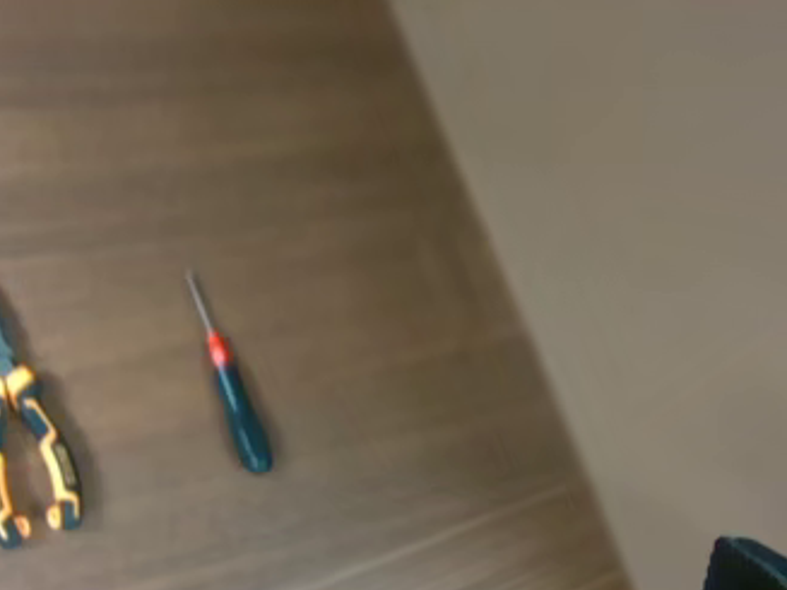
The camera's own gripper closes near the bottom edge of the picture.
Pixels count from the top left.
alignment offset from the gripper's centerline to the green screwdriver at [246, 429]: 56 millimeters to the left, then 228 millimeters down
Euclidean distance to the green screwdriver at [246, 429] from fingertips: 427 millimeters
